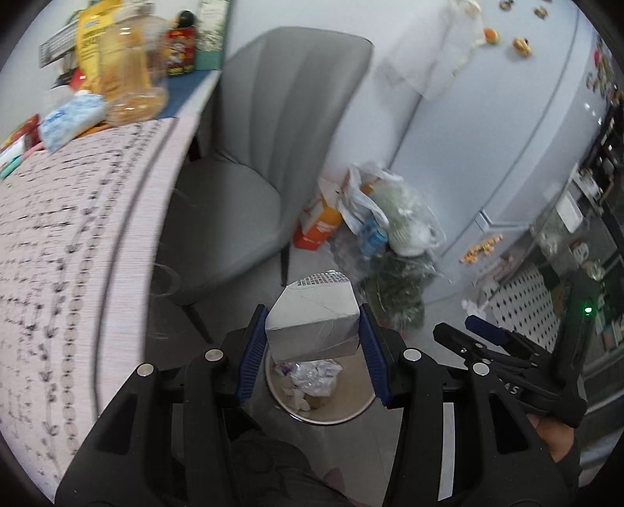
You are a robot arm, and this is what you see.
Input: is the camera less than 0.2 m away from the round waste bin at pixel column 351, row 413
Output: no
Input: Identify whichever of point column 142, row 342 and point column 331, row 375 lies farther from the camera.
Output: Point column 331, row 375, by depth.
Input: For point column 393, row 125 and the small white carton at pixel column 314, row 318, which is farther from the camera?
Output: Point column 393, row 125 sits farther back.
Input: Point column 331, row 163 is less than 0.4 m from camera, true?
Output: no
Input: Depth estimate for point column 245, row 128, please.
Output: It's 0.631 m away.
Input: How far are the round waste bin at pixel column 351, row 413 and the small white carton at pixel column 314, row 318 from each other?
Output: It comes to 0.409 m.
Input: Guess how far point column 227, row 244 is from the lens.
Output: About 0.522 m from the camera.
